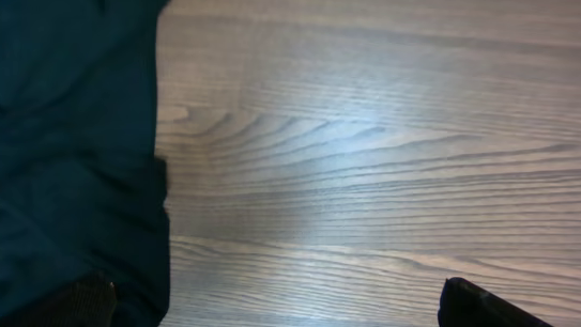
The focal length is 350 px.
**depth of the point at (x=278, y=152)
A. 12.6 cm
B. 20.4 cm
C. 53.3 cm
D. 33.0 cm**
D. 33.0 cm

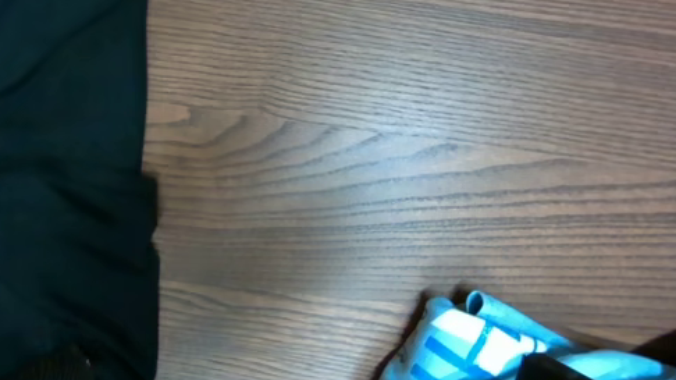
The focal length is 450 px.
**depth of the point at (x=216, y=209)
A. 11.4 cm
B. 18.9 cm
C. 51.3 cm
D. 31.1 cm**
D. 31.1 cm

